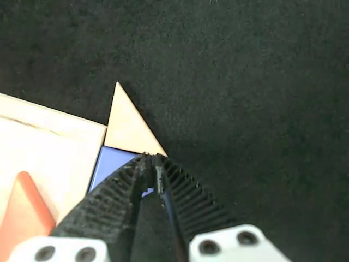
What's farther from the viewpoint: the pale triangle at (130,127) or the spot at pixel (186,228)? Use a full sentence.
In this photo, of the pale triangle at (130,127) and the spot at pixel (186,228), the more distant one is the pale triangle at (130,127).
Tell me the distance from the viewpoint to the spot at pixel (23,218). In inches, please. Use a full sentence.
The distance from the camera to the spot at pixel (23,218) is 5 inches.
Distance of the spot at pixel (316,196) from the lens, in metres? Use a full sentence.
In camera coordinates, the spot at pixel (316,196) has a depth of 0.14 metres.
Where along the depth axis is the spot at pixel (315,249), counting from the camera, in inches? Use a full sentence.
The spot at pixel (315,249) has a depth from the camera of 6 inches.
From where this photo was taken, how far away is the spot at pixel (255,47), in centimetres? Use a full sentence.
Looking through the camera, the spot at pixel (255,47) is about 14 centimetres away.
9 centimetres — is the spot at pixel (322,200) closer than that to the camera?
no
